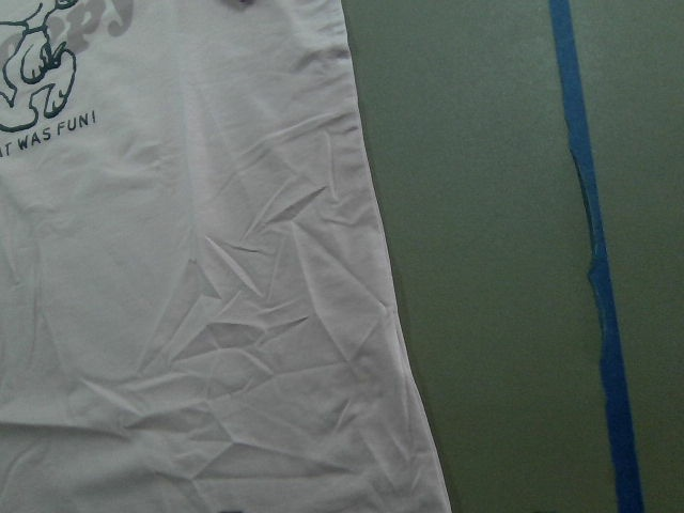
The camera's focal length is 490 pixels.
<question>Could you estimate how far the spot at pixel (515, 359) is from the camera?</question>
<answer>Looks like 23.6 cm.</answer>
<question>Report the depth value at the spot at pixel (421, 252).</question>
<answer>Maybe 26.1 cm.</answer>
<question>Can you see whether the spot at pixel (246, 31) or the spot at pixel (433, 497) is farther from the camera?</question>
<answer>Probably the spot at pixel (246, 31).</answer>
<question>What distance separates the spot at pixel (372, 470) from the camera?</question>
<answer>It's roughly 24.3 cm from the lens.</answer>
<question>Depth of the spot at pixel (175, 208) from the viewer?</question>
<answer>About 31.3 cm.</answer>
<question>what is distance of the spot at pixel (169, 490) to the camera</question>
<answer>The spot at pixel (169, 490) sits about 27.2 cm away.</answer>
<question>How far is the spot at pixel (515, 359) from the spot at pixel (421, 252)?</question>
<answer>roughly 7.0 cm</answer>
